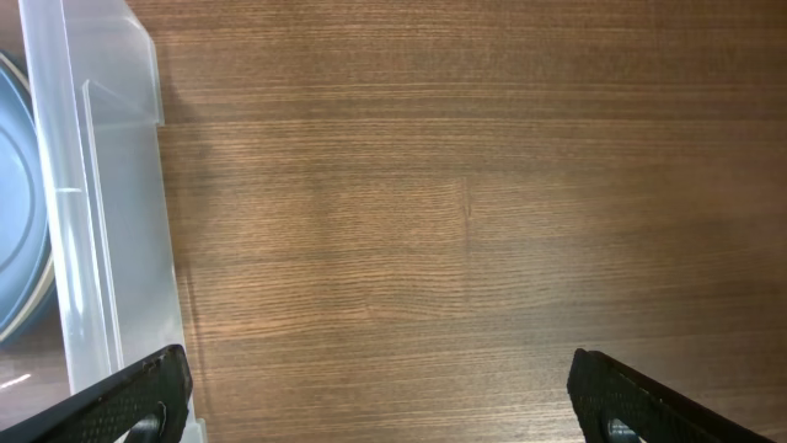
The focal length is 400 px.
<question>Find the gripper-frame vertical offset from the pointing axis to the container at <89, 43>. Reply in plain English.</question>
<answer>It's 70 mm up in the gripper's frame.</answer>
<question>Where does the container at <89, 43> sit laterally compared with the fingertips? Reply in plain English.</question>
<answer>Estimate: 127 mm to the left.</answer>
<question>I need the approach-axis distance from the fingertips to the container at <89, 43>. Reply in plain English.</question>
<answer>Around 109 mm to go.</answer>
